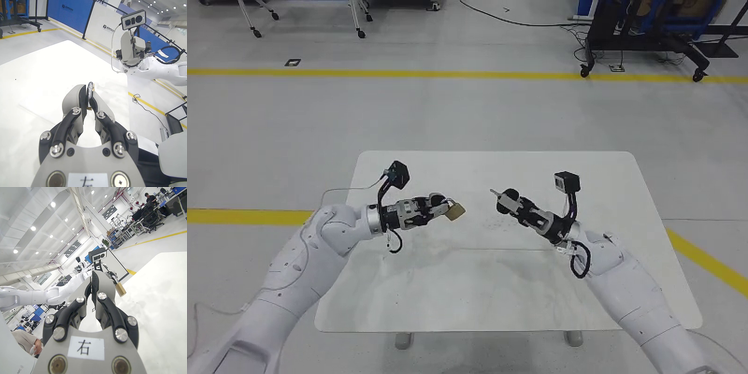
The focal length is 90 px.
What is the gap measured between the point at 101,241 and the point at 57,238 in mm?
3147

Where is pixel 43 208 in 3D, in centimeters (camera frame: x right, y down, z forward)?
(-183.5, -268.0, 272.9)

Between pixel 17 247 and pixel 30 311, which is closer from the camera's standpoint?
pixel 17 247

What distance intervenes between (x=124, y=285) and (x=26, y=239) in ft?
15.06

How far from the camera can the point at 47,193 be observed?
2384 millimetres

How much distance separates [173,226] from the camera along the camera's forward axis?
2475mm

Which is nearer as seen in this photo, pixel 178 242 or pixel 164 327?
pixel 164 327

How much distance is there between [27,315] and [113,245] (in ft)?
23.07

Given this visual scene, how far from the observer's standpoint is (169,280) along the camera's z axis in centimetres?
35.4

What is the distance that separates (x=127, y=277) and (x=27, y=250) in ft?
16.05

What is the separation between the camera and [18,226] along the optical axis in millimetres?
2596

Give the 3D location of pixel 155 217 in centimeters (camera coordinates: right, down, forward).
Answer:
(268.8, -269.0, 348.8)

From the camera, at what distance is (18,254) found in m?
3.68

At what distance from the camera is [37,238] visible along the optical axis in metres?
3.81

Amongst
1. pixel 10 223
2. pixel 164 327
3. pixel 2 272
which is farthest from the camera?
pixel 2 272

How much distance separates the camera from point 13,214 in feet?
6.99

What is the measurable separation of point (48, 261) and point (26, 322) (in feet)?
14.04

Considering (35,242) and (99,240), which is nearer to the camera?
(35,242)

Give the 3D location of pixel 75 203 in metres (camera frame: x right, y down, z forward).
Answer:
(-0.859, -3.790, 3.798)

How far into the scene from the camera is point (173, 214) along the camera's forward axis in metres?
2.78

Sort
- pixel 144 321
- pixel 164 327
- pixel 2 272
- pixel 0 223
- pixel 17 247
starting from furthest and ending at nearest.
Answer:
pixel 2 272, pixel 17 247, pixel 0 223, pixel 144 321, pixel 164 327

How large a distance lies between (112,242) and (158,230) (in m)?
3.06

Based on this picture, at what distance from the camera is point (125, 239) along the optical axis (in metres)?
5.90
